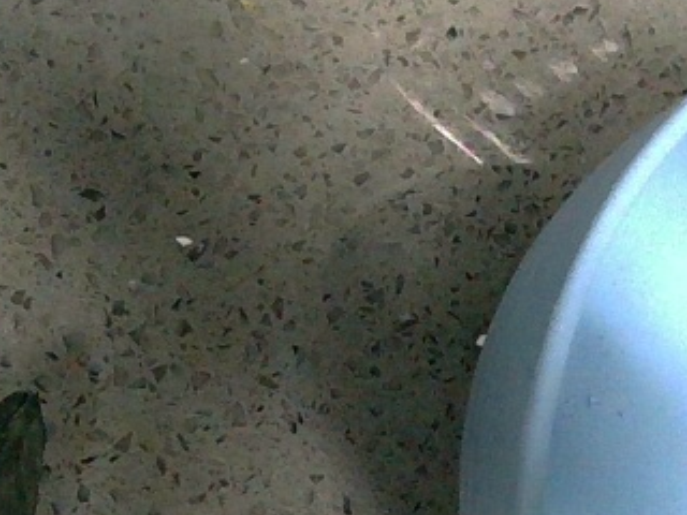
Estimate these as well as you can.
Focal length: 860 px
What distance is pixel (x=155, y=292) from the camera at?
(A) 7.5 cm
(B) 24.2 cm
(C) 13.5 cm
C
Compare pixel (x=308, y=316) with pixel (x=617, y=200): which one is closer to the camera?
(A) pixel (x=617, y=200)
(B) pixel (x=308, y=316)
A
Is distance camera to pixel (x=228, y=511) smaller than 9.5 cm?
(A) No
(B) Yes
A
